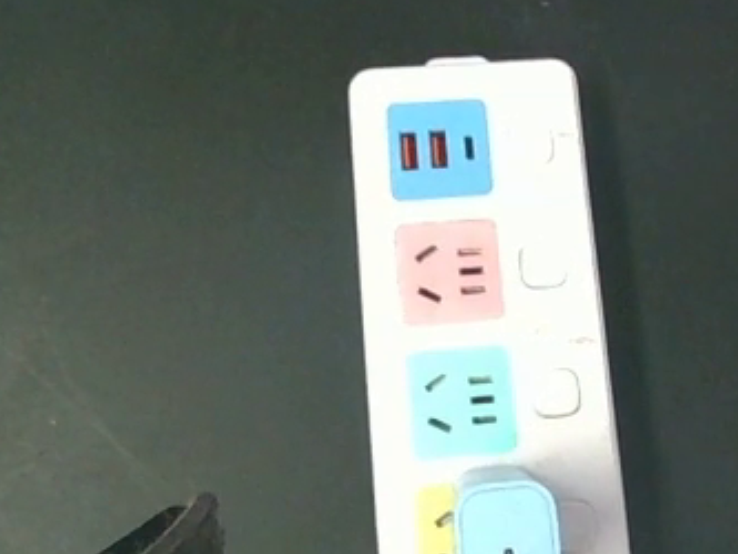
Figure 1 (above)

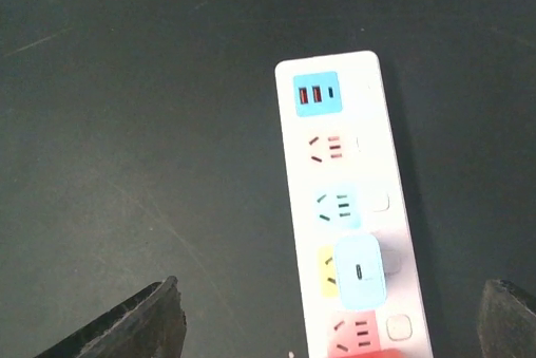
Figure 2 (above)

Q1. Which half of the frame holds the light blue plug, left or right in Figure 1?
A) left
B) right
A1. B

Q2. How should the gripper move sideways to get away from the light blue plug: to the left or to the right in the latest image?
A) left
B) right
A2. A

